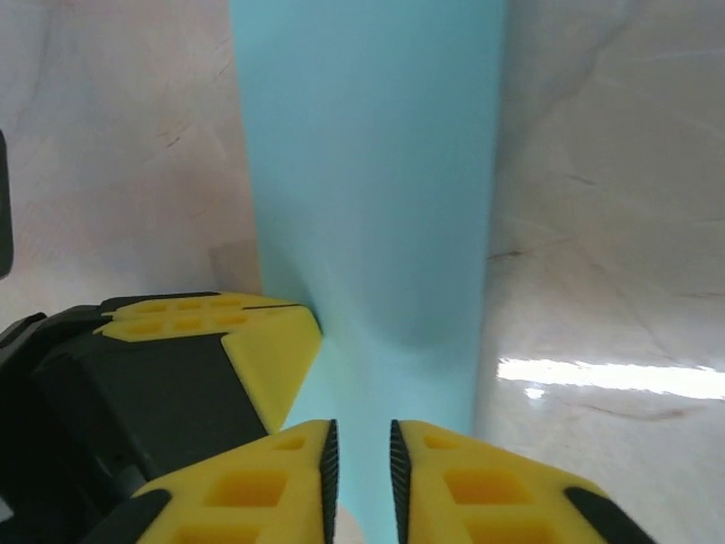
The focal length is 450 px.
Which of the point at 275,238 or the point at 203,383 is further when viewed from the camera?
the point at 275,238

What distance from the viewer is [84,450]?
0.117 metres

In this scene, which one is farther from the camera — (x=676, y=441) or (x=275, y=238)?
(x=275, y=238)

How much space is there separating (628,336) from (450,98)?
72 mm

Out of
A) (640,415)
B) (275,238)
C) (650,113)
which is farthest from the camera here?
(275,238)

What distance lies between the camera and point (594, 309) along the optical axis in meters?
0.108

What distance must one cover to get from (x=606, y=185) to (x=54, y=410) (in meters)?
0.145

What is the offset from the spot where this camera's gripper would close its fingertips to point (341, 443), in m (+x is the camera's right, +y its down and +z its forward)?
(-0.008, 0.031, 0.079)

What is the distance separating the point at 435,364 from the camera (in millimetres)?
137

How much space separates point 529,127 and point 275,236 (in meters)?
0.087

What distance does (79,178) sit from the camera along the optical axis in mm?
202

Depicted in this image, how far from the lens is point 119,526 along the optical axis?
0.055m

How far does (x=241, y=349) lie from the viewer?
123 mm

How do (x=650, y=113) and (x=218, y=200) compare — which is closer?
(x=650, y=113)

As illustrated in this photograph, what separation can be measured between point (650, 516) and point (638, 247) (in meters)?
0.075

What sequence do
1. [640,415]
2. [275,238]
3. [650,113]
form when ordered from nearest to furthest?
[650,113]
[640,415]
[275,238]

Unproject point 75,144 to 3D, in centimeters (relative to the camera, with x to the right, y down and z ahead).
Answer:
(-12.4, -5.7, 19.4)

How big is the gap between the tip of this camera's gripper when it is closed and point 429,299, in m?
0.051

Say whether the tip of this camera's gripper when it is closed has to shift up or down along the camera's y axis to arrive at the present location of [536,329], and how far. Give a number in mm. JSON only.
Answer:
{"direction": "up", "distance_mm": 20}

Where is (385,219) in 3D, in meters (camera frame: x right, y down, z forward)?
(0.008, -0.016, 0.129)

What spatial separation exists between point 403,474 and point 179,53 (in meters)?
0.146

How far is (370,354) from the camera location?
149 mm

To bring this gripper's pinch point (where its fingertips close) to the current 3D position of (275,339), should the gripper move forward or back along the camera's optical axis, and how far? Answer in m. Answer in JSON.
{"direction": "forward", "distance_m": 0.043}

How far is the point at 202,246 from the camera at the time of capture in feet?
0.573

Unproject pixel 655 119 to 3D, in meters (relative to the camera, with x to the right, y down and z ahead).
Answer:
(0.061, -0.031, 0.090)

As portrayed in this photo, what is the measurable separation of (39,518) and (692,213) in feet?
0.521

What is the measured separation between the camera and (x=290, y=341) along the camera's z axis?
141 mm
